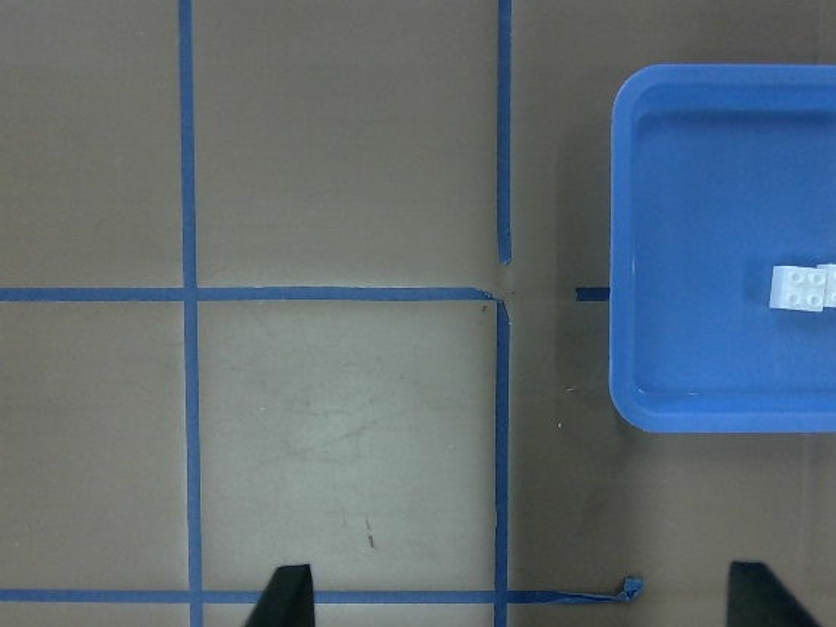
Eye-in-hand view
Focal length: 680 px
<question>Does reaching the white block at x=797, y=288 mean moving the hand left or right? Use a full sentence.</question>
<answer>Aligning the TCP with the white block at x=797, y=288 requires a shift to the right.</answer>
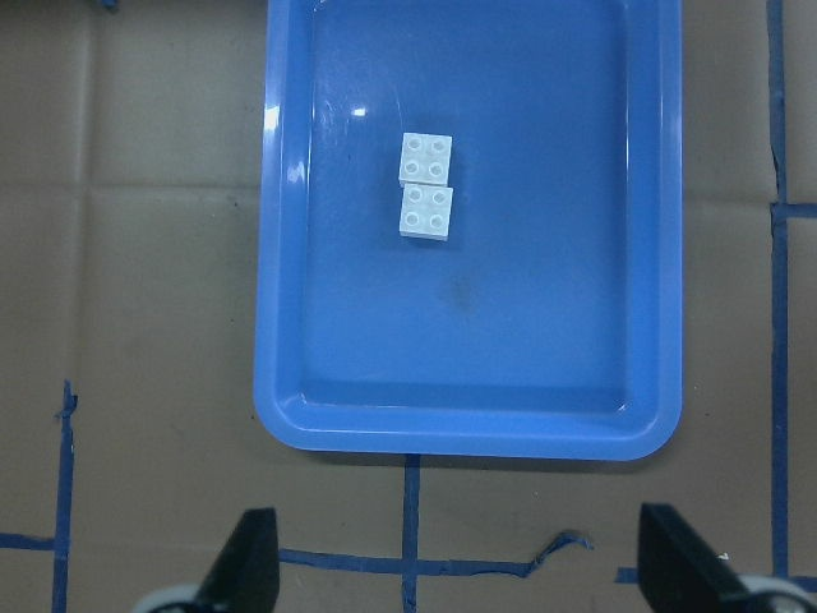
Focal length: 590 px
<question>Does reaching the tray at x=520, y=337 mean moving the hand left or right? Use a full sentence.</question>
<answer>Aligning the TCP with the tray at x=520, y=337 requires a shift to the right.</answer>
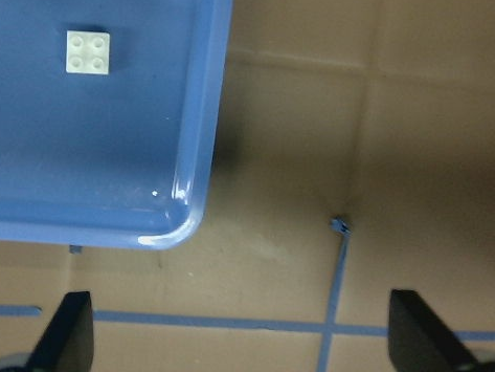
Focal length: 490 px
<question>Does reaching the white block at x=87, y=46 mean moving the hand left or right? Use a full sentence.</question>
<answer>Aligning the TCP with the white block at x=87, y=46 requires a shift to the left.</answer>
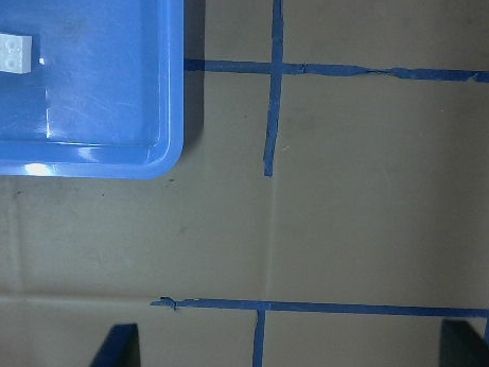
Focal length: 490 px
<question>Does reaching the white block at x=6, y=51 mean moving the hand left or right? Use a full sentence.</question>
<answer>Aligning the TCP with the white block at x=6, y=51 requires a shift to the left.</answer>
